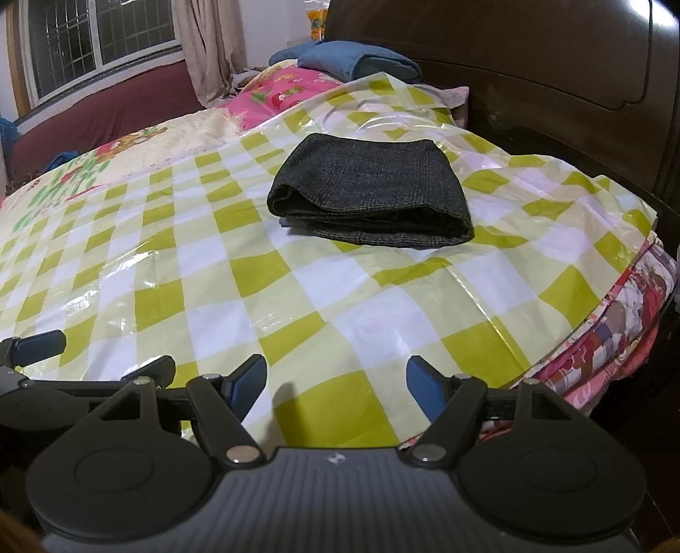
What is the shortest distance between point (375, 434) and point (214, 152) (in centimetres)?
67.0

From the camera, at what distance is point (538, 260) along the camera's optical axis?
0.247 meters

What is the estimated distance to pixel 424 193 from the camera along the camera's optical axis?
32.9 centimetres

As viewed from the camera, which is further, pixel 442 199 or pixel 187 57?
pixel 187 57

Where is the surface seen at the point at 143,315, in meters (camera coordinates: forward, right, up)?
(0.296, -0.205, -0.035)

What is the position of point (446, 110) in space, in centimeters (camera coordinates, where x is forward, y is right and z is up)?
(63.9, 27.0, 41.4)

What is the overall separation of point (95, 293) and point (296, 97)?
2.094ft

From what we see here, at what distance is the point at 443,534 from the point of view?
0.034m

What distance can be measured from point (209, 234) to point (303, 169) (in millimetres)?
147

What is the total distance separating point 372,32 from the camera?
0.832m

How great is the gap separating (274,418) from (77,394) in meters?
0.118

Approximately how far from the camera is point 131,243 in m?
0.376

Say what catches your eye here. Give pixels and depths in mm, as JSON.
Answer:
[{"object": "sheet", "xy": [297, 297], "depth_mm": 300}, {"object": "pants", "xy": [369, 191], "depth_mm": 341}]

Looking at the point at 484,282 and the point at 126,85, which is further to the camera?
the point at 126,85

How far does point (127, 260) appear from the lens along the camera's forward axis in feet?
1.135

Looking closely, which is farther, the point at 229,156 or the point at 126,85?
the point at 126,85

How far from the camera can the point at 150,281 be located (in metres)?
0.324

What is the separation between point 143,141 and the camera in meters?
0.813
